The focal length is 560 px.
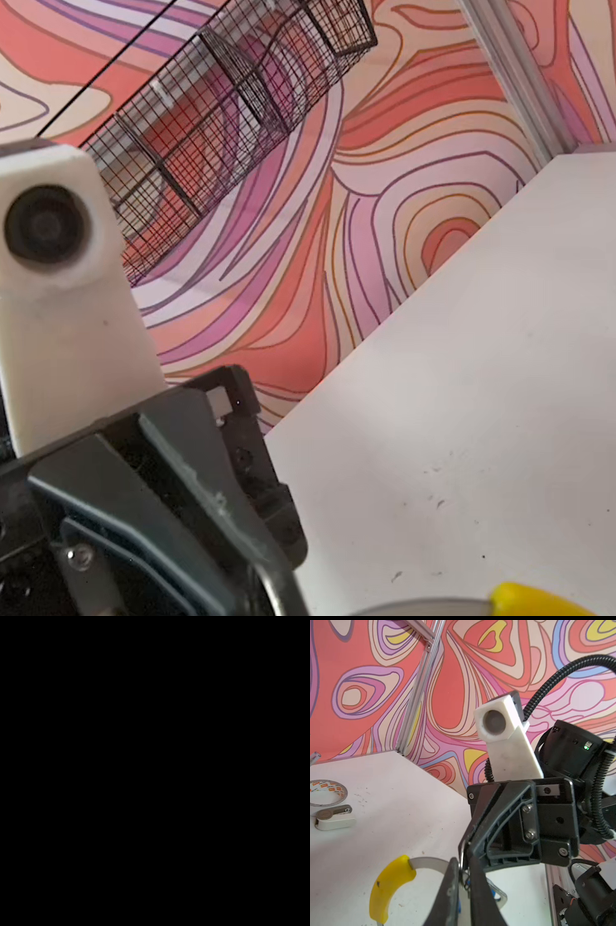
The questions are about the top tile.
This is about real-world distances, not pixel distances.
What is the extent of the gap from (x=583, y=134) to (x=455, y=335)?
0.351 m

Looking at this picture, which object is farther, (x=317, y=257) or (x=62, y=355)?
(x=317, y=257)

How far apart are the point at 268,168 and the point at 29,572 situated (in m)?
0.612

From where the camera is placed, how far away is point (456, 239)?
798 mm

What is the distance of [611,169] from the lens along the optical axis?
65.0 cm

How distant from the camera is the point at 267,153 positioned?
657mm

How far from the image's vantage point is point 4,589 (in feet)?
0.485

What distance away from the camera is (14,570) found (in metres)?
0.144

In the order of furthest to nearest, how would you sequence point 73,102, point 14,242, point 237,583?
1. point 73,102
2. point 14,242
3. point 237,583

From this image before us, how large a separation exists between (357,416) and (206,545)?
0.510m

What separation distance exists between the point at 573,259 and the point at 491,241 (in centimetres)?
14.7

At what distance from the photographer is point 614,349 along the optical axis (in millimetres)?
447

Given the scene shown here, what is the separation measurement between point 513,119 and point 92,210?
2.459 feet

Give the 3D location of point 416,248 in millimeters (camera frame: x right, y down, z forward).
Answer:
(148, -73, 784)

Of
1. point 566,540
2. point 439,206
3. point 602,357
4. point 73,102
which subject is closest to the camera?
point 566,540

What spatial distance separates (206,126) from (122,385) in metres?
0.529

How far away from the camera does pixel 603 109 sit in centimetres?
70.7

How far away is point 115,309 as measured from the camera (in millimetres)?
166

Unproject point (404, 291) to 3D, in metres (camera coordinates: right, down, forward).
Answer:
(0.133, -0.019, 0.792)

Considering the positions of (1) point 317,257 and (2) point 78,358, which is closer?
(2) point 78,358

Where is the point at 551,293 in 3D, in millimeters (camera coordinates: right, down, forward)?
(235, -11, 553)

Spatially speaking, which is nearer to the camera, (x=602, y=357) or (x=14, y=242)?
(x=14, y=242)

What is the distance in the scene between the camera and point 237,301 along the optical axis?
734 millimetres
